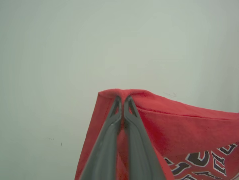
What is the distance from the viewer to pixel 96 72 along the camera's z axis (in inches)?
15.41

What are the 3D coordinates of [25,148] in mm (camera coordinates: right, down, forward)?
(-264, 165, 337)

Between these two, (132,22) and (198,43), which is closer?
(132,22)

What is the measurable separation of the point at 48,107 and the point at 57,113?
0.03 meters

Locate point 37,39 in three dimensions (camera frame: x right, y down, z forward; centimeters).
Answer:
(-21.9, -13.5, 31.8)

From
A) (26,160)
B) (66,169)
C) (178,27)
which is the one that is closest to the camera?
(26,160)

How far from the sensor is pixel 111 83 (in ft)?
1.36

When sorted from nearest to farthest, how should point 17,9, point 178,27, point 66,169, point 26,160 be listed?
point 17,9 → point 26,160 → point 66,169 → point 178,27

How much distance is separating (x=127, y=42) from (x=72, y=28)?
0.18 meters

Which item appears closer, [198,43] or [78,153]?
[78,153]

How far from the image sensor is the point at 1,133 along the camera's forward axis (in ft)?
1.01

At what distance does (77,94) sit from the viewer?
37.6 cm

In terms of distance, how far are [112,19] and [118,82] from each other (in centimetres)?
20.9

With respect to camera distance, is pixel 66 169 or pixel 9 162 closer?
pixel 9 162

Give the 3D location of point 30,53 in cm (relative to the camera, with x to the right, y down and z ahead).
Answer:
(-23.6, -9.5, 31.5)

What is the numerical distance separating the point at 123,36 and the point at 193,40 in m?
0.37

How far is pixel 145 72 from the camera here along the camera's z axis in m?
0.46

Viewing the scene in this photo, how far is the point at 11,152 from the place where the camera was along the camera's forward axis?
1.063 feet

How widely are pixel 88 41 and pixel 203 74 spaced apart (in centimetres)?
58.2

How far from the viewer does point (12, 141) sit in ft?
1.06

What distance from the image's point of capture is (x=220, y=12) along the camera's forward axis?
0.65 meters

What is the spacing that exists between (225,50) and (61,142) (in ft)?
3.16

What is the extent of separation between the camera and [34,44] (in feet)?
1.03
